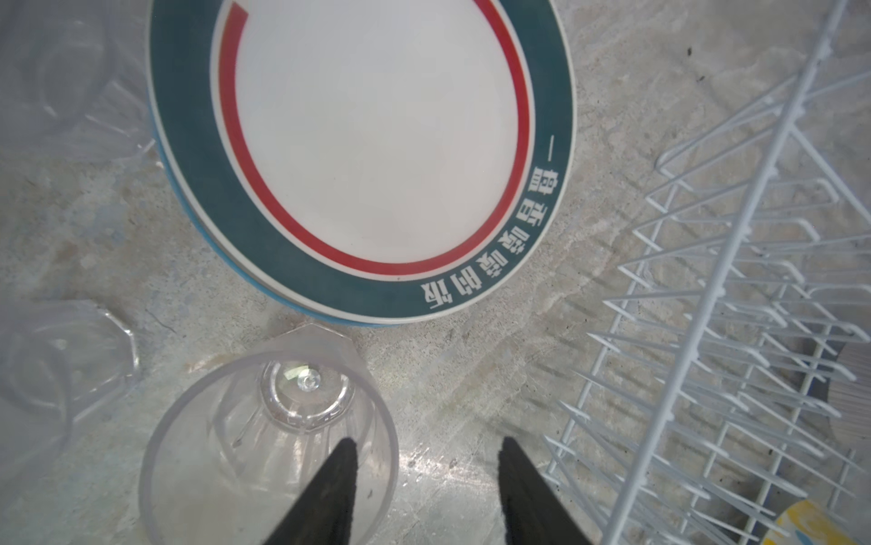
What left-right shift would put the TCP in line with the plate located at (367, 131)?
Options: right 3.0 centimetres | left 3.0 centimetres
left 3.0 centimetres
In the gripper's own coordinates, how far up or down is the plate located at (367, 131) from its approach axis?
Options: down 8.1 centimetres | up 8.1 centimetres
up 8.1 centimetres
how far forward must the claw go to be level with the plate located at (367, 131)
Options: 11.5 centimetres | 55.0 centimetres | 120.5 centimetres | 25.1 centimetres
11.5 centimetres
